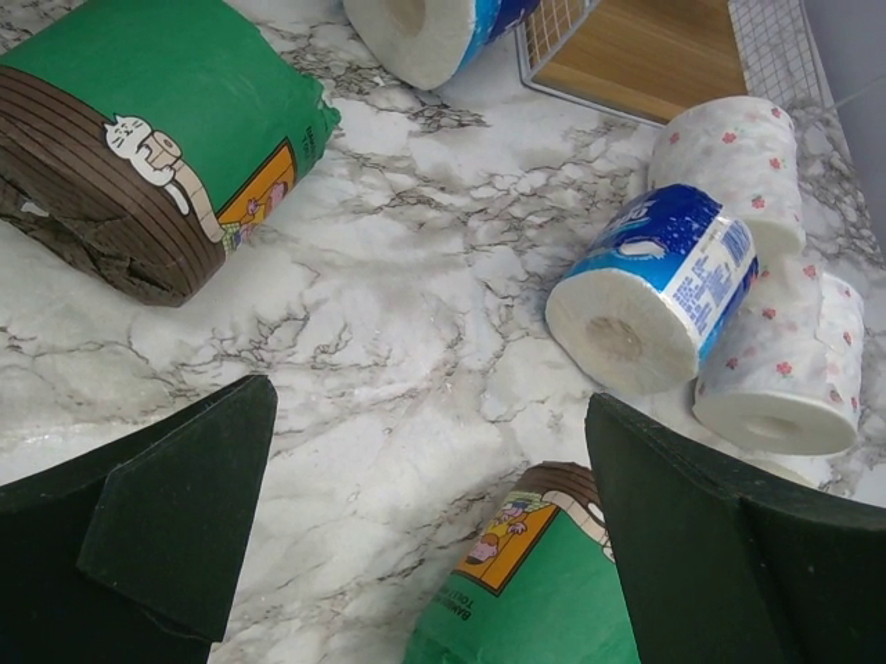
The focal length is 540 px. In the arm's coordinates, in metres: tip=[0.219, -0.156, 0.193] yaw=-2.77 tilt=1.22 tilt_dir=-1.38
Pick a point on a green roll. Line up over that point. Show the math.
Green roll: at (158, 130)
Spot straight below the gripper: (292, 458)
Gap right in the image ~ -0.083 m
Gap up in the image ~ 0.115 m
Image right, in the arm's axes = (cos(yaw), sin(yaw)) = (cos(-2.77), sin(-2.77)) = (-0.932, -0.363)
Image up, in the arm's axes = (-sin(yaw), cos(yaw)) = (0.363, -0.932)
Move = gap right * image right + gap up * image up = -0.083 * (-0.932, -0.363) + 0.115 * (0.363, -0.932) = (0.119, -0.077) m
Goal = tip + move = (0.219, -0.156) + (0.119, -0.077) = (0.338, -0.233) m
Length of the move = sqrt(0.119**2 + (-0.077)**2) = 0.142 m
Already lined up (within 0.02 m)? 0.142 >= 0.02, so no
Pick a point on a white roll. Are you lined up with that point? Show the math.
White roll: at (780, 381)
Spot straight below the gripper: (292, 458)
Gap right in the image ~ 0.313 m
Gap up in the image ~ 0.056 m
Image right, in the arm's axes = (cos(yaw), sin(yaw)) = (cos(-2.77), sin(-2.77)) = (-0.932, -0.363)
Image up, in the arm's axes = (-sin(yaw), cos(yaw)) = (0.363, -0.932)
Move = gap right * image right + gap up * image up = 0.313 * (-0.932, -0.363) + 0.056 * (0.363, -0.932) = (-0.271, -0.166) m
Goal = tip + move = (0.219, -0.156) + (-0.271, -0.166) = (-0.052, -0.322) m
Length of the move = sqrt((-0.271)**2 + (-0.166)**2) = 0.318 m
Lined up (within 0.02 m)? 0.318 >= 0.02, so no
